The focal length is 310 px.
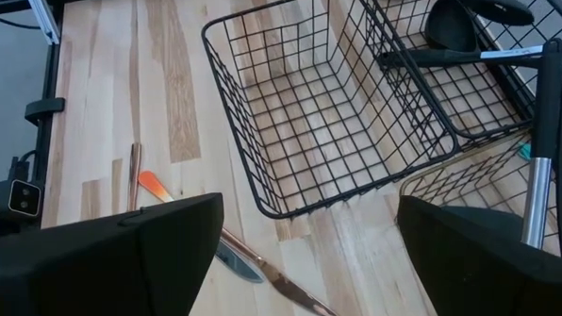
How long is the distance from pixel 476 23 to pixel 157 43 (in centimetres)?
56.5

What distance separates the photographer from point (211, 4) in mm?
595

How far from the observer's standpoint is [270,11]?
0.581 meters

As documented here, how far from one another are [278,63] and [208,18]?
6.90 inches

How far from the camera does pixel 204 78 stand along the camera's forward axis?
1.708 feet

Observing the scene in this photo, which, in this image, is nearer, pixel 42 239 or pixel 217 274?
pixel 42 239

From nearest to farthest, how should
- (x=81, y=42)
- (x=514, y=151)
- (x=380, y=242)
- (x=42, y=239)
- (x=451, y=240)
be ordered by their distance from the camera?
(x=42, y=239), (x=451, y=240), (x=380, y=242), (x=514, y=151), (x=81, y=42)

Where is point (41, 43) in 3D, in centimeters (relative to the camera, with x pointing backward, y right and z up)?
(-61.4, -48.4, 23.0)

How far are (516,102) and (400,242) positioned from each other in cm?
29.6

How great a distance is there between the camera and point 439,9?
0.497 metres

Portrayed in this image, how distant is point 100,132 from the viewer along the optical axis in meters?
0.484

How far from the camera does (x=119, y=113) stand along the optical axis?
0.497 metres

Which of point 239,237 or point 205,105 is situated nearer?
point 239,237

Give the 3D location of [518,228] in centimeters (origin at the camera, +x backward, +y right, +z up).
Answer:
(-39.5, 31.1, -9.3)

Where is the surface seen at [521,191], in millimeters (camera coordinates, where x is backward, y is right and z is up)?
(-422, 337, -46)

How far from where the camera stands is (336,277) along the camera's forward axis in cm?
38.5

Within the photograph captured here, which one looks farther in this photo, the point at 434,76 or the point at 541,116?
the point at 434,76

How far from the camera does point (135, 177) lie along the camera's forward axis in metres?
0.450

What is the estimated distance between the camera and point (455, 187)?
426 millimetres

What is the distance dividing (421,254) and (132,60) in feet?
1.906

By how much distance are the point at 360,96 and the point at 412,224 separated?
42.6cm

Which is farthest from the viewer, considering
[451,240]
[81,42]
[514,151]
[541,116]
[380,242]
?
[81,42]

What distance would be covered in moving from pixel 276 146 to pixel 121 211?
0.239 meters
